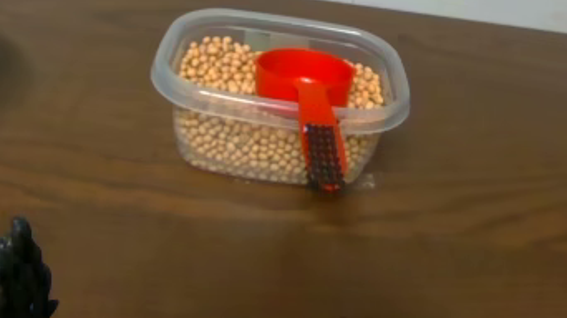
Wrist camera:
[INFO] range to the red plastic scoop from gripper tips: 23.5 cm
